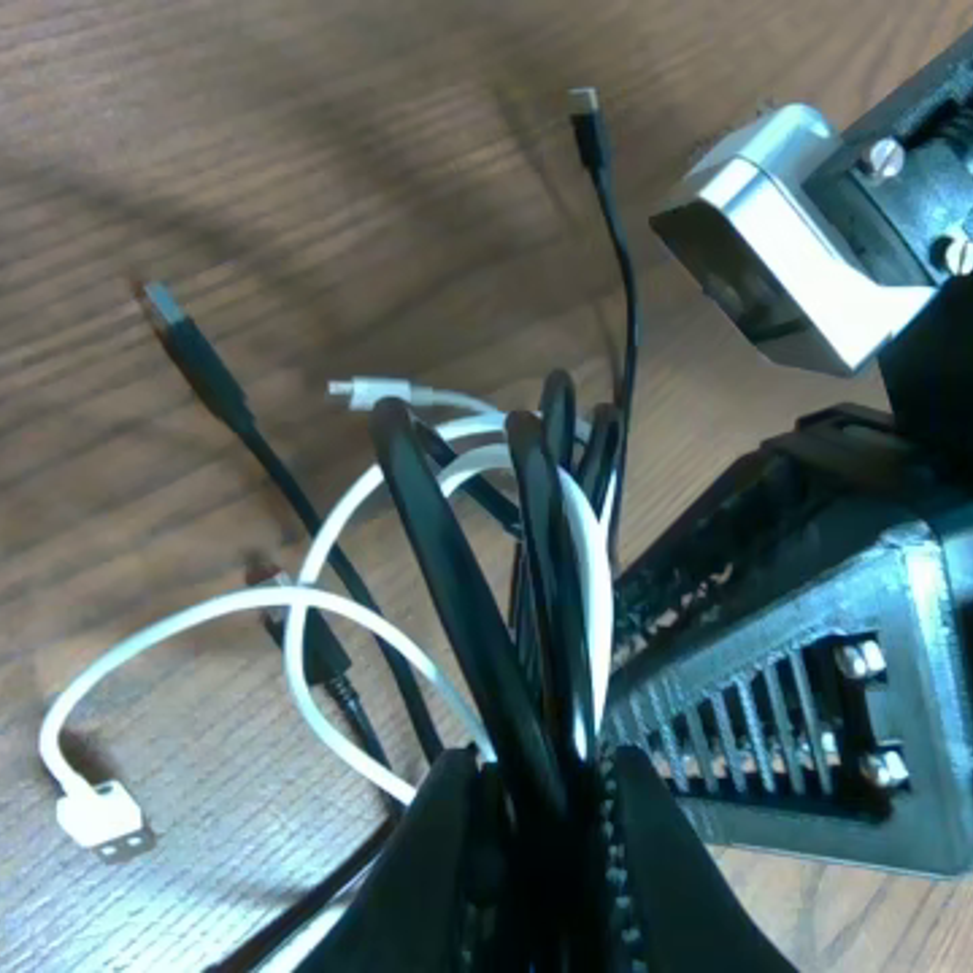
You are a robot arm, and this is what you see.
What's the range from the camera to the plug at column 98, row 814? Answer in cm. 21 cm
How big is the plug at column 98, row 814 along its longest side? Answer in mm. 22 mm
